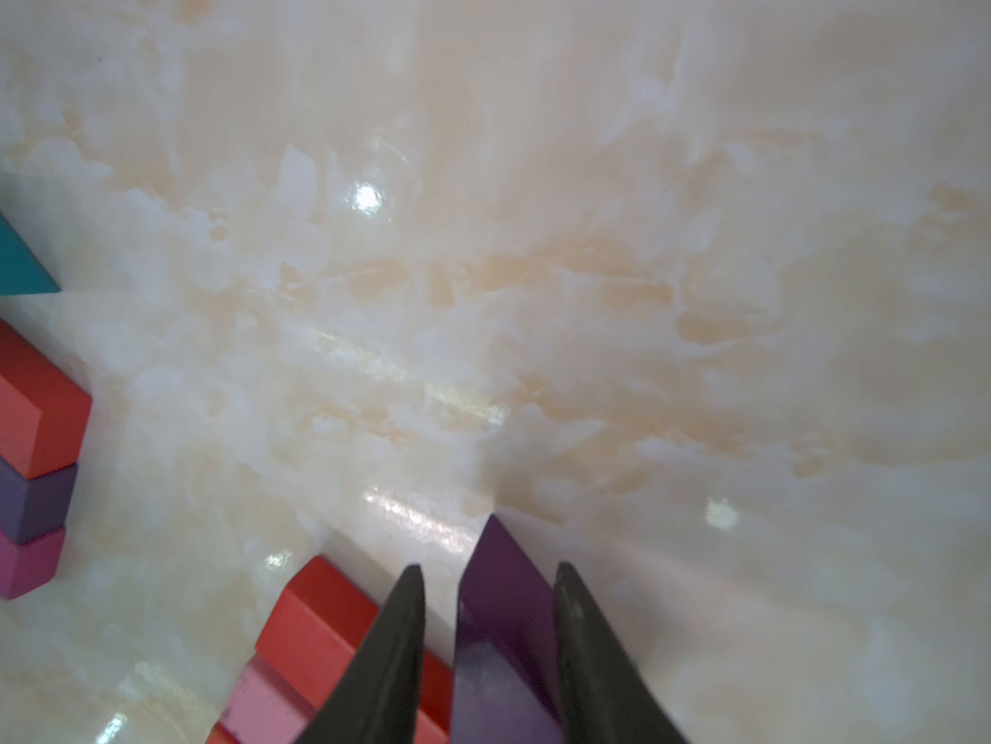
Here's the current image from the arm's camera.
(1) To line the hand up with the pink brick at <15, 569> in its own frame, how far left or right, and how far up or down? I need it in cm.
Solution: Left 17.9 centimetres, down 4.9 centimetres
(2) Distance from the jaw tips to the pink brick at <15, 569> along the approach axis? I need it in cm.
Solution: 4.3 centimetres
